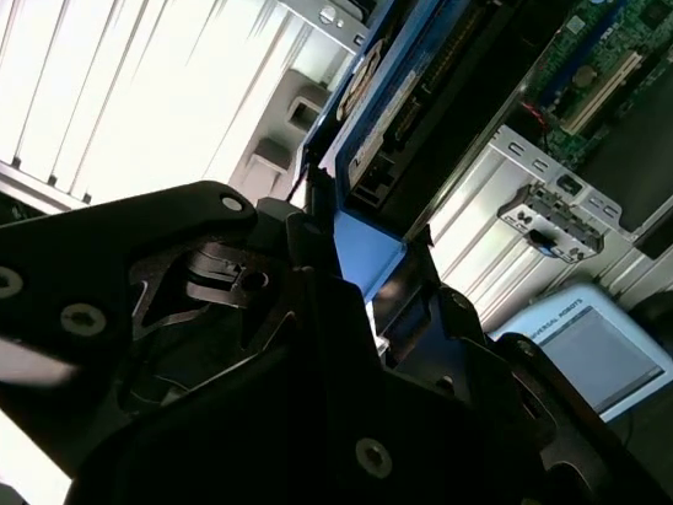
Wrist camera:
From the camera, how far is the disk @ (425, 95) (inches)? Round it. 5 in, roughly.
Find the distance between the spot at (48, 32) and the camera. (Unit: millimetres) I'd say 449 mm.
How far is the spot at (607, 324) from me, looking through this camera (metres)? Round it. About 0.58 m from the camera.
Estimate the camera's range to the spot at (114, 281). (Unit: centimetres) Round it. Around 7 cm.
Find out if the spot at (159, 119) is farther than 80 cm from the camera No
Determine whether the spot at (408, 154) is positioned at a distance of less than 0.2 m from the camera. Yes
